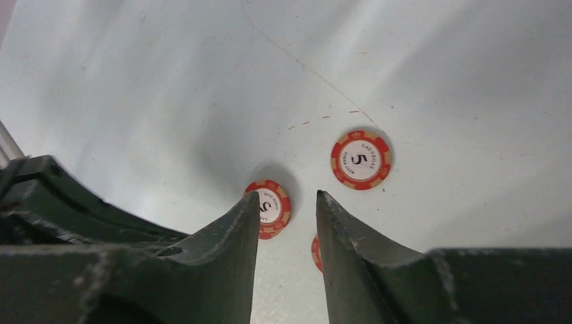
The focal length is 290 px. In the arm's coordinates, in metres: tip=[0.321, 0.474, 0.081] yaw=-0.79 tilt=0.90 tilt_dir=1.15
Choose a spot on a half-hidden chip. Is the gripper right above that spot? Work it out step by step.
Half-hidden chip: pixel (275, 206)
Where the gripper would land: (323, 182)
Error right in the image ≈ -0.032 m
Error up in the image ≈ -0.019 m
Image right, in the arm's axes = (cos(yaw), sin(yaw)) = (cos(-0.79), sin(-0.79)) = (0.704, -0.710)
Image up, in the arm's axes = (-sin(yaw), cos(yaw)) = (0.710, 0.704)
Move = error right * image right + error up * image up = -0.032 * (0.704, -0.710) + (-0.019) * (0.710, 0.704) = (-0.036, 0.009) m
New position = tip + move = (0.321, 0.474) + (-0.036, 0.009) = (0.285, 0.483) m
Length of the move = sqrt((-0.036)^2 + 0.009^2) = 0.037 m
Lined up (within 0.02 m)? 0.037 >= 0.02, so no
